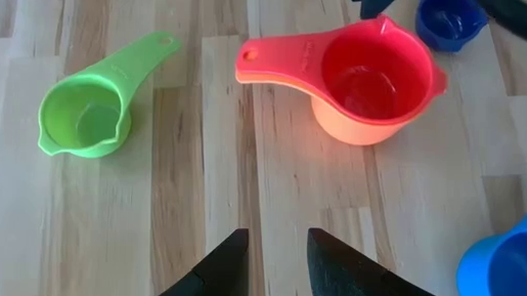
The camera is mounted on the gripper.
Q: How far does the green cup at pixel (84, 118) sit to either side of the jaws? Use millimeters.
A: 149 millimeters to the left, approximately.
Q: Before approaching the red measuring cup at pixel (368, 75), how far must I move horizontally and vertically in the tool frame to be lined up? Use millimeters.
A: Move 87 millimeters to the right and 49 millimeters up.
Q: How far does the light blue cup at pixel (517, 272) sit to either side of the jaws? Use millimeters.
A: 186 millimeters to the right, approximately.
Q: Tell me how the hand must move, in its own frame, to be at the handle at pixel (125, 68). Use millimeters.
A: In the end effector's own frame, reaching the handle at pixel (125, 68) takes a move of 112 millimeters to the left, 55 millimeters up and 184 millimeters forward.
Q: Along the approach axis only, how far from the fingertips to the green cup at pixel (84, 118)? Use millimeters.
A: The green cup at pixel (84, 118): 179 millimeters.
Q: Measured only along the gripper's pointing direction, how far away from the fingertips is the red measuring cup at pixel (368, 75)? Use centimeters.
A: 19.4 centimeters from the fingertips.
